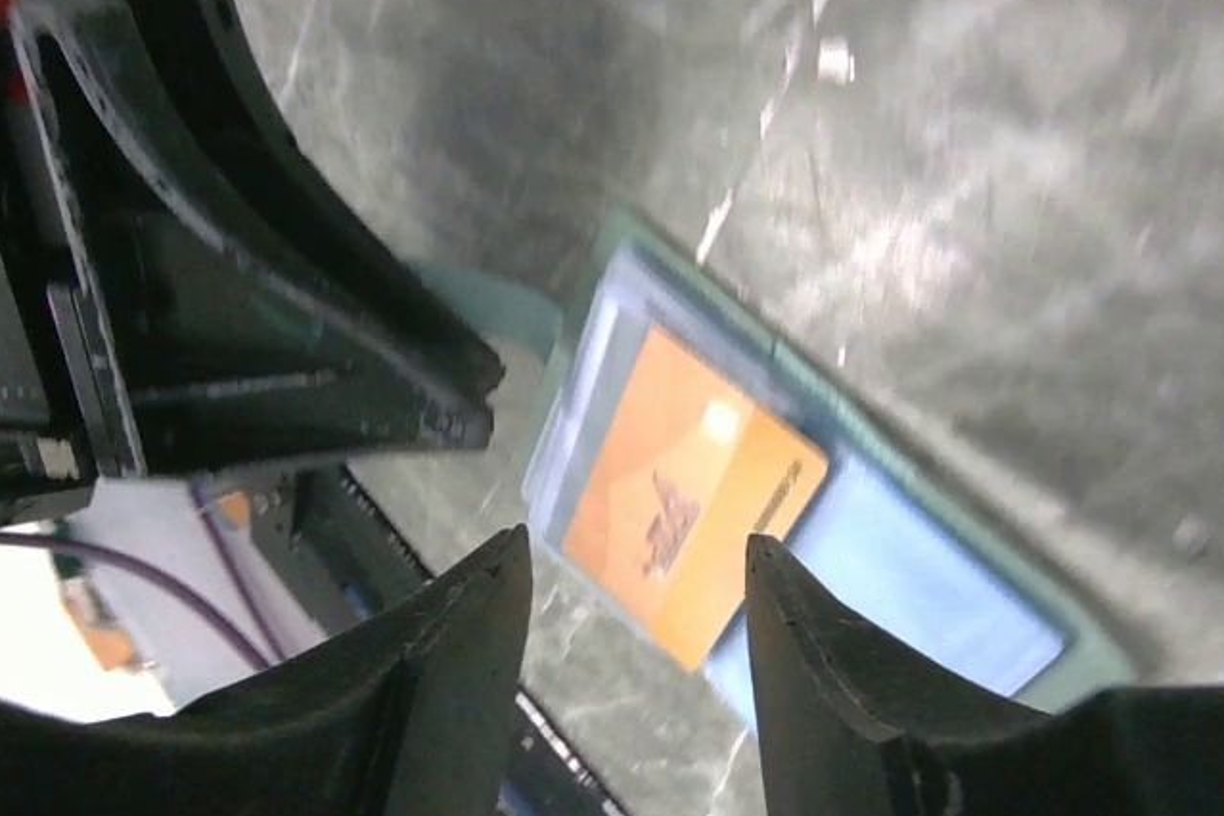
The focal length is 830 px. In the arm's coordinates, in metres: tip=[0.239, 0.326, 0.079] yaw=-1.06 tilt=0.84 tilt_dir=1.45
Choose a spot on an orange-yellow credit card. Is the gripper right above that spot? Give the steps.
Orange-yellow credit card: at (709, 474)
Going straight down, the gripper lands at: (801, 455)
Gap right in the image ≈ -0.025 m
Gap up in the image ≈ -0.011 m
Image right, in the arm's axes = (cos(yaw), sin(yaw)) = (cos(-1.06), sin(-1.06)) = (0.489, -0.872)
Image up, in the arm's axes = (-sin(yaw), cos(yaw)) = (0.872, 0.489)
Move = gap right × image right + gap up × image up = -0.025 × (0.489, -0.872) + (-0.011) × (0.872, 0.489) = (-0.022, 0.016) m
Target = tip + move = (0.239, 0.326) + (-0.022, 0.016) = (0.217, 0.342) m
Length of the move = √((-0.022)² + 0.016²) = 0.027 m
Lined up (within 0.02 m)? 0.027 ≥ 0.02, so no
